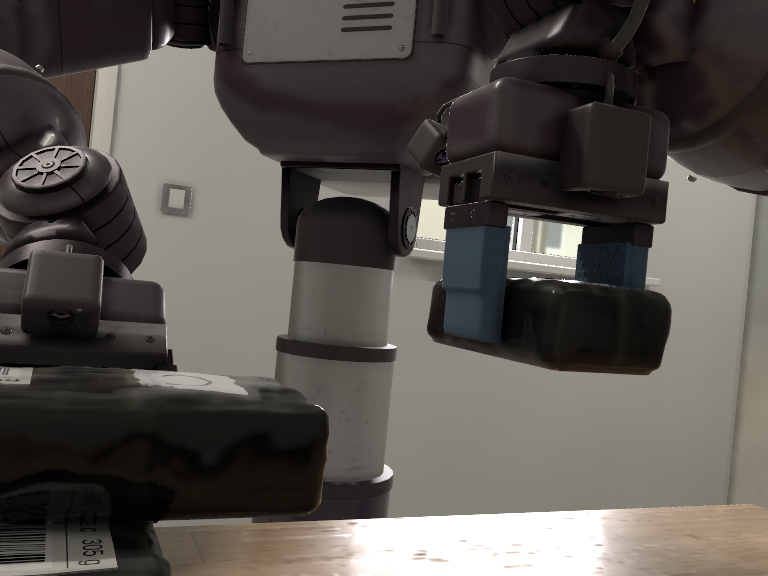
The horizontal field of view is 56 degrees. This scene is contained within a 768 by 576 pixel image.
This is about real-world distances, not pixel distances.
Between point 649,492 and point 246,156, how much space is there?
2101 millimetres

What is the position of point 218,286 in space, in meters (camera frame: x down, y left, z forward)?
(-0.005, 0.517, 2.259)

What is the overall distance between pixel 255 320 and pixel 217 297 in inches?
5.58

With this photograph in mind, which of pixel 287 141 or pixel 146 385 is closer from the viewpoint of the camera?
pixel 146 385

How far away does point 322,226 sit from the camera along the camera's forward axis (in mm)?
804

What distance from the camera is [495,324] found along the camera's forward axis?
0.32 metres

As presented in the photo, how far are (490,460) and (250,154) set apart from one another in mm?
1393

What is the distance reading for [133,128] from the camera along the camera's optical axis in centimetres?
214.5

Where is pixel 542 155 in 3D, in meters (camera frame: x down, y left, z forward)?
(-0.058, -0.069, 0.316)

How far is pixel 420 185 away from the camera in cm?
85.7

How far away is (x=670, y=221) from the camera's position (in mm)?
2974

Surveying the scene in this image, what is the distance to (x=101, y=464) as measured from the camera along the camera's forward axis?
21.6 centimetres

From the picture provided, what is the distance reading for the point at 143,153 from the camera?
7.080ft

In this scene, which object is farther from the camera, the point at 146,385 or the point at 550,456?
the point at 550,456

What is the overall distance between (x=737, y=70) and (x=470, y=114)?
0.13 m

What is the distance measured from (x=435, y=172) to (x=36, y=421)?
276mm

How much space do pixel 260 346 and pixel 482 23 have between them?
1.72m

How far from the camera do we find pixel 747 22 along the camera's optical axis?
333 millimetres

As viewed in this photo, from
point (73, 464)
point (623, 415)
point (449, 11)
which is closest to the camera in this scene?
point (73, 464)

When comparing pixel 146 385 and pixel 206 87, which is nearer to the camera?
pixel 146 385

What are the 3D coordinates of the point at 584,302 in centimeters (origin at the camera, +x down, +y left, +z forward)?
(0.6, -8.0, 28.8)

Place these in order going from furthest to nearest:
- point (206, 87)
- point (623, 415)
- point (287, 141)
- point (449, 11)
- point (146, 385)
point (623, 415) → point (206, 87) → point (287, 141) → point (449, 11) → point (146, 385)

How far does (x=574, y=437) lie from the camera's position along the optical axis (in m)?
2.82
